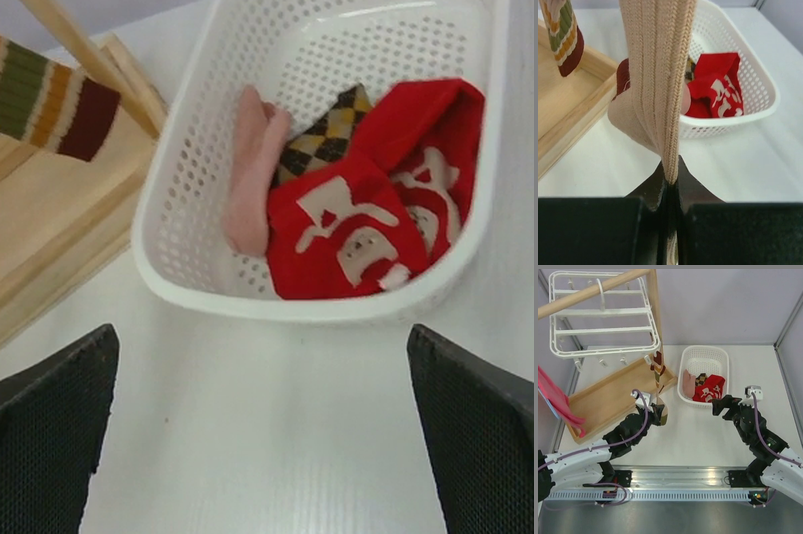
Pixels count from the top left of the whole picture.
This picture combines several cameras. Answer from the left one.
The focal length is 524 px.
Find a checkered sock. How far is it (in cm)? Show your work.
Location: (323, 130)
Edges: (274, 188), (368, 99)
Span in the image = sqrt((368 - 274)**2 + (188 - 99)**2) = 129 px
True span ~ 10.2 cm
Depth = focal length * true span / span in the image = 524 * 10.2 / 129 = 41.4 cm
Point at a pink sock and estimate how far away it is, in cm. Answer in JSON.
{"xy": [249, 170], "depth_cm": 41.2}
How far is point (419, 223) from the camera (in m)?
0.352
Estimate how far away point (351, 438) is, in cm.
33.2
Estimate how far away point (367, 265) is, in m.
0.357
